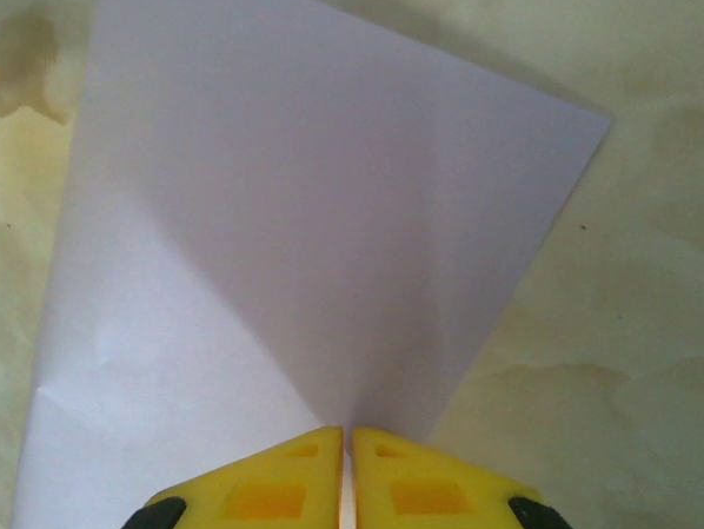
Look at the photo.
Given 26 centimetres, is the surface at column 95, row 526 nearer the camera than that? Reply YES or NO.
YES
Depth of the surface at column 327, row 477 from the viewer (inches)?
2.7 inches
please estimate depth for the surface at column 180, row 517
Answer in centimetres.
5.8 centimetres
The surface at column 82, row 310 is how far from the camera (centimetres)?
12.4 centimetres
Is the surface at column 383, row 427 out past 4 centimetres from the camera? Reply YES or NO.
YES
